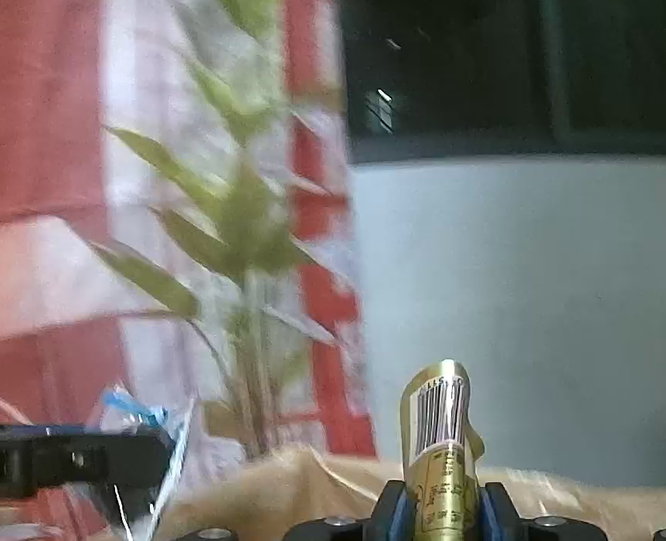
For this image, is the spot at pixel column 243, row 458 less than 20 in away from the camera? no
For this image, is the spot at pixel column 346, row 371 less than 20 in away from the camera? no
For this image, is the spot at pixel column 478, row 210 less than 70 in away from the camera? yes
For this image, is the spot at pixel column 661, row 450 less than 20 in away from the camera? no
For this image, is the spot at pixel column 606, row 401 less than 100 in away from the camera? yes
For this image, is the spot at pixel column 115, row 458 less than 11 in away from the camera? yes
